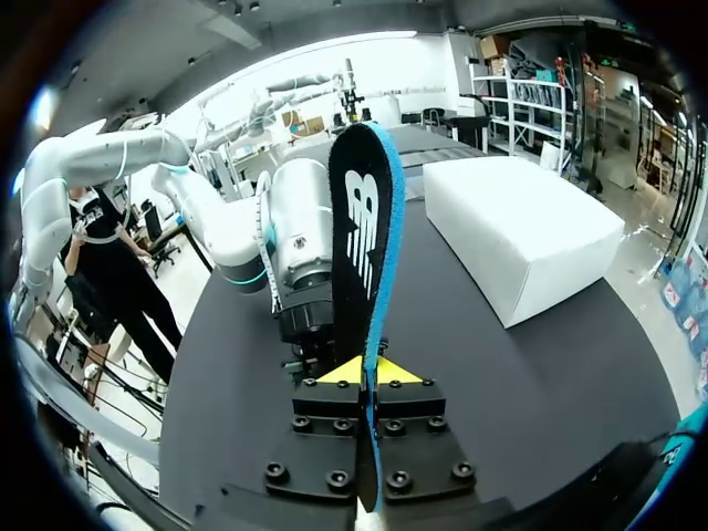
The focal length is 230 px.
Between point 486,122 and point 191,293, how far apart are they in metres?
4.377

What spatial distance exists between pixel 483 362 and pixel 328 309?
0.235m

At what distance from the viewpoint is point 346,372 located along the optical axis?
9.5 cm

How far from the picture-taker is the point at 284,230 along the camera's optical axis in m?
0.282

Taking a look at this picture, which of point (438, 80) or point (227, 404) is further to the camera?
point (438, 80)

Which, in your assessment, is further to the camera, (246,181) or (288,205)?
(246,181)

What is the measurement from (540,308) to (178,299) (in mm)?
3005

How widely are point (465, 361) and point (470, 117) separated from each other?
335.7cm

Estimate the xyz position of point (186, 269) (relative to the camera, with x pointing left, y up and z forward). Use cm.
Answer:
(252.5, 4.0, 245.6)

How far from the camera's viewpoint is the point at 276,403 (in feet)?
0.962

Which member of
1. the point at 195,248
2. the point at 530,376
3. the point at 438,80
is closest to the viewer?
the point at 530,376

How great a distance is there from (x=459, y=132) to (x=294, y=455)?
3855 millimetres

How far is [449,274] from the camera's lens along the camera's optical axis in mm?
423

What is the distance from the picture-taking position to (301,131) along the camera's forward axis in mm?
3428

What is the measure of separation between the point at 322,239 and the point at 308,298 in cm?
7.6

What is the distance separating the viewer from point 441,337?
331 millimetres

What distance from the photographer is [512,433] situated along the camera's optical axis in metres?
0.198

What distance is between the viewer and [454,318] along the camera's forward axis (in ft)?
1.154

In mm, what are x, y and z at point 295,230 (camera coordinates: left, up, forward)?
(93, 52, 275)

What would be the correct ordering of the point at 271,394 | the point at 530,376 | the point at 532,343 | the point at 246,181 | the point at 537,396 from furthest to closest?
the point at 246,181
the point at 271,394
the point at 532,343
the point at 530,376
the point at 537,396

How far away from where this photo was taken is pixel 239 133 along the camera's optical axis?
1.197m

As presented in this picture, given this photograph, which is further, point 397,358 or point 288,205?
point 397,358

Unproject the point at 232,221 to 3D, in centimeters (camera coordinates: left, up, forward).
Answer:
(19.2, 7.0, 27.8)
